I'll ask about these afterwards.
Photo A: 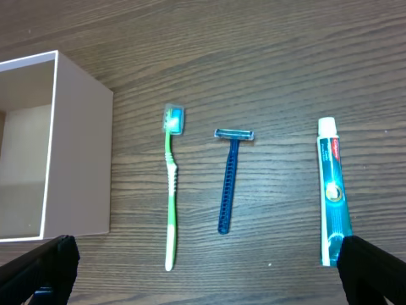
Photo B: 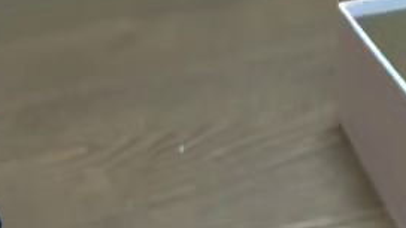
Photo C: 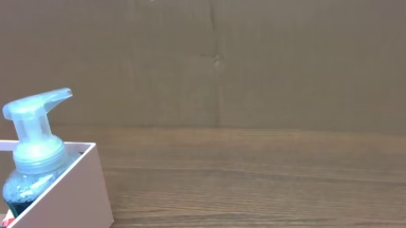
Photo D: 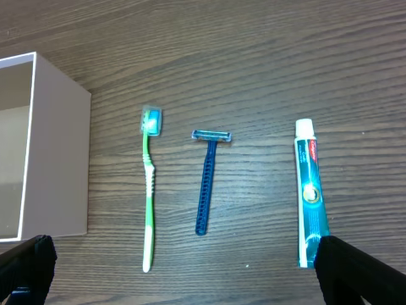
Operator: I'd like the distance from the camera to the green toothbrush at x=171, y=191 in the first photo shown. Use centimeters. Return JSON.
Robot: {"value_cm": 31.4}
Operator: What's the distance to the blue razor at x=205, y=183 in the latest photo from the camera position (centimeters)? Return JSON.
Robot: {"value_cm": 30.4}
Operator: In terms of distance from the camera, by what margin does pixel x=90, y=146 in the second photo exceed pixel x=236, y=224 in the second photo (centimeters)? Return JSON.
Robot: {"value_cm": 9.3}
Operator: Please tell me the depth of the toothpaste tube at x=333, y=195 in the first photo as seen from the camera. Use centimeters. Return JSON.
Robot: {"value_cm": 26.2}
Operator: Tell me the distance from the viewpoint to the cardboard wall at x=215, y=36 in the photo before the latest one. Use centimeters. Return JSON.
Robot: {"value_cm": 58.8}
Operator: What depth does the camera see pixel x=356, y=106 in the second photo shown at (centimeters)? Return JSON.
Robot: {"value_cm": 32.3}
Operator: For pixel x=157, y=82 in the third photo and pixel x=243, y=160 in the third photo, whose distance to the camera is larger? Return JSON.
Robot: {"value": "pixel x=157, y=82 in the third photo"}
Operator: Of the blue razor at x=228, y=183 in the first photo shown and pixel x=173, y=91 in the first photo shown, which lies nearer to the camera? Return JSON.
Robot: {"value": "blue razor at x=228, y=183 in the first photo shown"}
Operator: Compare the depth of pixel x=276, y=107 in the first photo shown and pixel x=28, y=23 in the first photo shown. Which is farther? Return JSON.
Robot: {"value": "pixel x=28, y=23 in the first photo shown"}
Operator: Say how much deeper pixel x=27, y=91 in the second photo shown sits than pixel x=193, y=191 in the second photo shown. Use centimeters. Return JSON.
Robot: {"value_cm": 15.4}
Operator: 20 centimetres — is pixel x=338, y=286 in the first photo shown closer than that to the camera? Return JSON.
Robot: {"value": false}
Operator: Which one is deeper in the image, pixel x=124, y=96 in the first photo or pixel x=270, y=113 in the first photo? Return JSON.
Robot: {"value": "pixel x=124, y=96 in the first photo"}
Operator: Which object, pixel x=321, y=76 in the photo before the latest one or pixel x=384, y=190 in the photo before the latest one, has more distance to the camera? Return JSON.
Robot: {"value": "pixel x=321, y=76 in the photo before the latest one"}
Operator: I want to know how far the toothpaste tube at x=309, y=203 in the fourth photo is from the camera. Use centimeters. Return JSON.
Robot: {"value_cm": 27.2}
